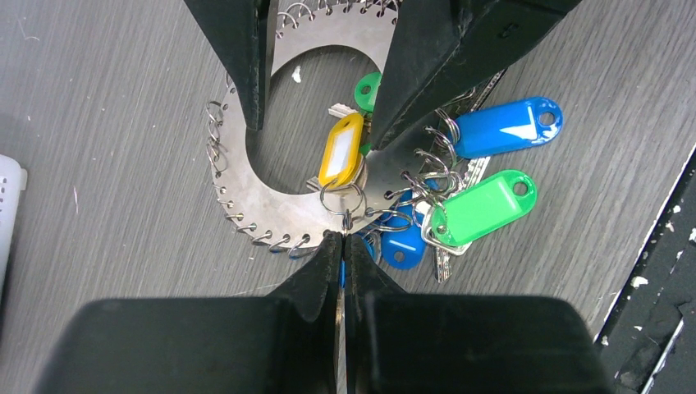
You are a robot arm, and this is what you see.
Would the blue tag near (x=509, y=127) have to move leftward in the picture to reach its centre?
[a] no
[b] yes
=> b
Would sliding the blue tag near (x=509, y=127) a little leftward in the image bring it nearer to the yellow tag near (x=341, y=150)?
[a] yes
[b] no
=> a
